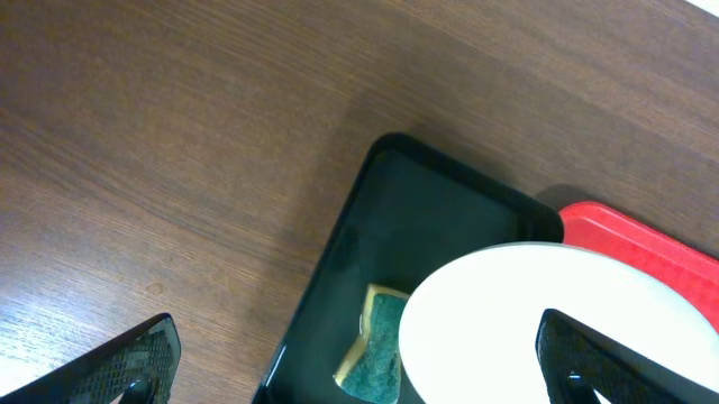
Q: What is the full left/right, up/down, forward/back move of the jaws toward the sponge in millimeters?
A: Move 6 mm right, 193 mm down and 142 mm forward.
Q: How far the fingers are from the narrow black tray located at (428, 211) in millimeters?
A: Approximately 257 mm.
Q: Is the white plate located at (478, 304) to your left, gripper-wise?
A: No.
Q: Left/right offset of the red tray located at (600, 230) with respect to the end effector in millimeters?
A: Roughly 241 mm right.
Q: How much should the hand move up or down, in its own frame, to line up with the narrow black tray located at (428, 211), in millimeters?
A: In the gripper frame, the vertical correction needed to align with the narrow black tray located at (428, 211) is 86 mm down.
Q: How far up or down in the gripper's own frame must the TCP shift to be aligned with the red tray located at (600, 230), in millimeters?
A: The up/down offset of the red tray located at (600, 230) from the tool axis, in the gripper's own frame, is 113 mm down.
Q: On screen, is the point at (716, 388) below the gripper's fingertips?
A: Yes.
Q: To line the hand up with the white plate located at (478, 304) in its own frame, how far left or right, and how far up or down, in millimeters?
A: To center the white plate located at (478, 304) on the tool axis, the gripper moves 62 mm right and 59 mm down.
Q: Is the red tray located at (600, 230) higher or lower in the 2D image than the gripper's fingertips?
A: The red tray located at (600, 230) is higher in the 2D image.
